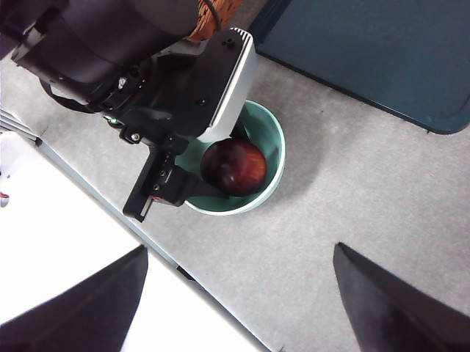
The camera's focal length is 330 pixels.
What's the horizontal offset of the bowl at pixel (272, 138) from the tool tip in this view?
3.2cm right
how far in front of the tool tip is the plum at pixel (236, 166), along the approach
18.8cm
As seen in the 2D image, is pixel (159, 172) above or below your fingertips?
above
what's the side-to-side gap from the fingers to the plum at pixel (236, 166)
0.5cm left
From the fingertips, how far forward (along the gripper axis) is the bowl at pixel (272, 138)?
22.1cm
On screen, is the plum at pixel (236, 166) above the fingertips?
yes
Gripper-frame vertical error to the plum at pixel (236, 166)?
3.3cm down
